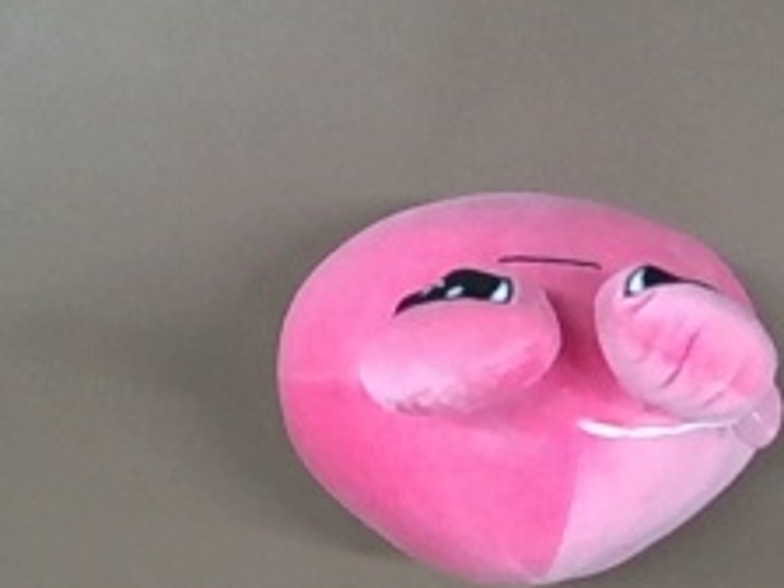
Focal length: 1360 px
Operator: After exchanging the two side halves of this picture, would the right half contain the toy?
(A) no
(B) yes
Robot: (A) no
Operator: Which half of the picture would contain the toy, right or left, after a flip that keeps the top and bottom edges where they are?
(A) left
(B) right
Robot: (A) left
